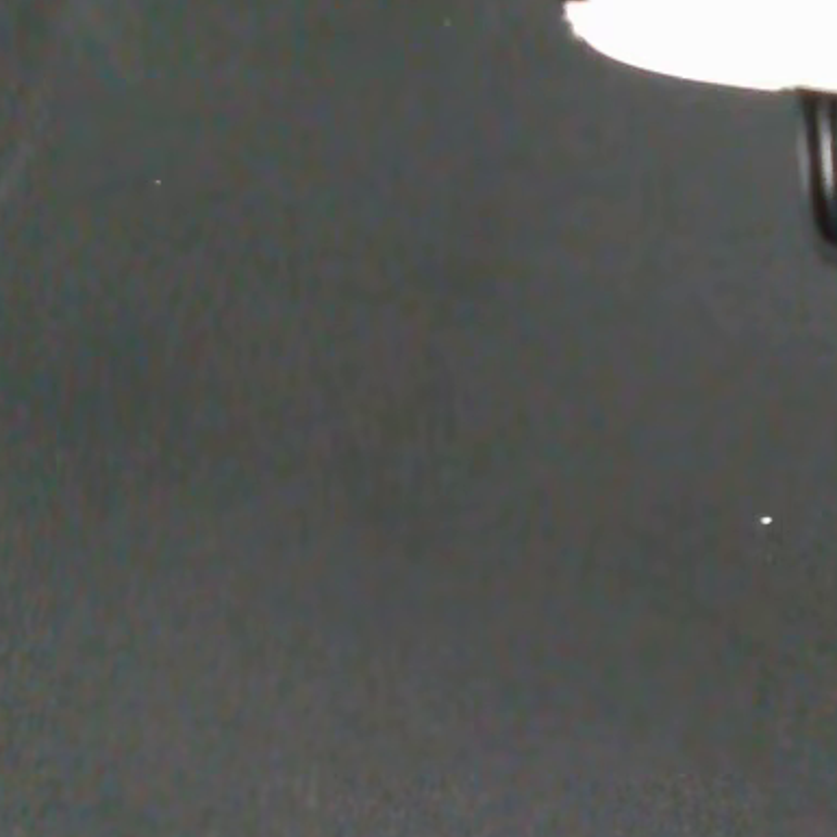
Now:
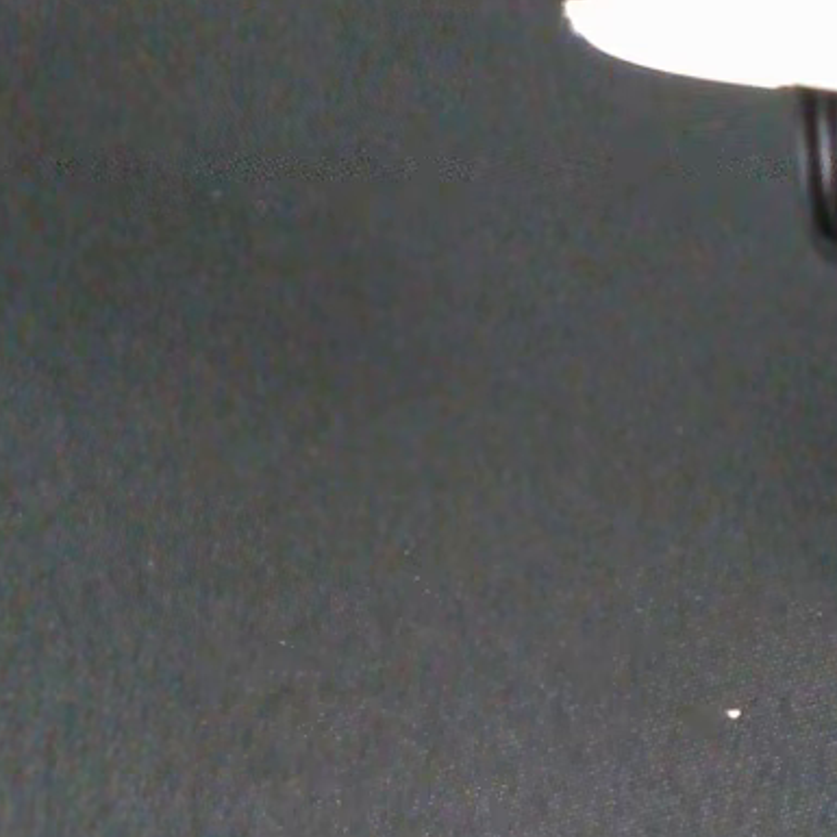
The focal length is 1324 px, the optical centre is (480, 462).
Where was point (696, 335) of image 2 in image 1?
[739, 259]
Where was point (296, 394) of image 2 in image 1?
[457, 302]
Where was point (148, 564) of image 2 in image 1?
[352, 418]
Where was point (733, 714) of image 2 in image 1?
[766, 524]
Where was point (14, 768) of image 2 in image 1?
[254, 559]
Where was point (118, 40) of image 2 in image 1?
[345, 71]
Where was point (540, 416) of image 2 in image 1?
[627, 315]
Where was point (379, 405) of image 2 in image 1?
[514, 309]
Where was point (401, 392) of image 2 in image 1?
[530, 300]
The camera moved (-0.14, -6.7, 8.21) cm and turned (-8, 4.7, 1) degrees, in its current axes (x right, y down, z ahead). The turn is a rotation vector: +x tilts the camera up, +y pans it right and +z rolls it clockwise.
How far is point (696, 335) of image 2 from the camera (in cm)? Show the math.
In image 1: (739, 259)
Lens distortion: small
With the camera's turn undone = (739, 259) rotated by (8, -4.7, -1) degrees = (629, 64)
Shift in y = 64 − 335 = -271 px
Pixels from centre = 64 − 462 = -398 px
Depth = (focal length × move down − pixels from centre × move ahead) ÷ shift = (1324 × (-6.7) − (-398) × 8.21) ÷ (-271) = (-8870.8 − (-3267.58)) ÷ (-271) = -5603.22 ÷ (-271) = 20.7 cm
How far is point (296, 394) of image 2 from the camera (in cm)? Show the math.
In image 1: (457, 302)
Lens distortion: small
With the camera's turn undone = (457, 302) rotated by (8, -4.7, -1) degrees = (341, 110)
Shift in y = 110 − 394 = -284 px
Pixels from centre = 110 − 462 = -352 px
Depth = (focal length × move down − pixels from centre × move ahead) ÷ shift = (1324 × (-6.7) − (-352) × 8.21) ÷ (-284) = (-8870.8 − (-2889.92)) ÷ (-284) = -5980.88 ÷ (-284) = 21.1 cm
